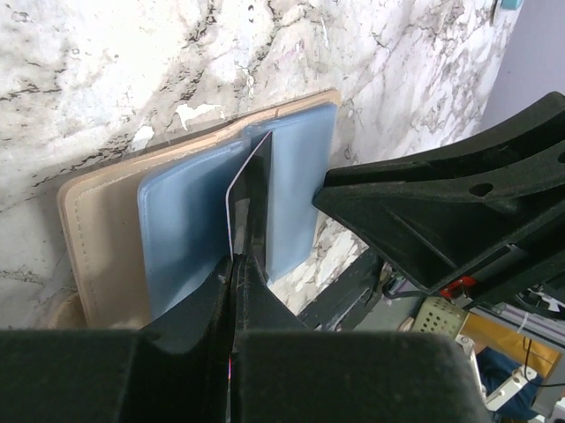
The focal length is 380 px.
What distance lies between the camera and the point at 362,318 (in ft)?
1.553

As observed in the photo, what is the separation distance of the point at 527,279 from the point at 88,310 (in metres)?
0.190

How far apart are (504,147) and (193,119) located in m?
0.151

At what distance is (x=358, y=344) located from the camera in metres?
0.033

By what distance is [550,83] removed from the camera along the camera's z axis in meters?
0.607

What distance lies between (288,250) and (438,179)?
0.089 metres

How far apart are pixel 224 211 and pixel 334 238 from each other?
157 millimetres

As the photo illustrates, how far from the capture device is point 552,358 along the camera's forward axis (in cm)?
78.5

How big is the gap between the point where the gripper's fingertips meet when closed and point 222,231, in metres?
0.019

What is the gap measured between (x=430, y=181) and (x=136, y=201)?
0.154 m

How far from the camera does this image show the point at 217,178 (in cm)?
14.5

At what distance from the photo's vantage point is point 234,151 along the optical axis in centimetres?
14.9

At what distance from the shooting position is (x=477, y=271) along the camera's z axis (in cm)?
19.9

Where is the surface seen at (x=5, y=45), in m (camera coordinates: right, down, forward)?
(-0.062, -0.037, 0.081)

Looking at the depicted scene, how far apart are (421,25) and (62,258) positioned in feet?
0.914

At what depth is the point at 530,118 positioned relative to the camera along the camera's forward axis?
19.1 cm

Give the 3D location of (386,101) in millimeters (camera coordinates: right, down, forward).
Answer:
(73, -78, 278)

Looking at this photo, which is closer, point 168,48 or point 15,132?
point 15,132

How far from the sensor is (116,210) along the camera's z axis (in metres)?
0.117

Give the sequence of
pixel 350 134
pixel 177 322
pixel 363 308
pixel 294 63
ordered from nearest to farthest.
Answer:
pixel 177 322, pixel 294 63, pixel 350 134, pixel 363 308

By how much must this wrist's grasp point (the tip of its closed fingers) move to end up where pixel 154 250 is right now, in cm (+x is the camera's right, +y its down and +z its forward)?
(-2.6, -0.7, -1.9)

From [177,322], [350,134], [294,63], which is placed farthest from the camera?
[350,134]

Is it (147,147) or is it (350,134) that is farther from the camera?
(350,134)

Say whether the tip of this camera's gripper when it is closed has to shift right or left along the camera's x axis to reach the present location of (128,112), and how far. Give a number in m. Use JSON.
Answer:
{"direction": "left", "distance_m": 0.028}

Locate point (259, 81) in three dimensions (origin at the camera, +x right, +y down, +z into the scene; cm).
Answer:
(-1.0, -5.4, 15.8)

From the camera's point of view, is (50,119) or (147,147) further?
(147,147)

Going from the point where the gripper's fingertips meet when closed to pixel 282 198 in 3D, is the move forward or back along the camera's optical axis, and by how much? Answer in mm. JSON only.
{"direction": "forward", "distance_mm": 41}
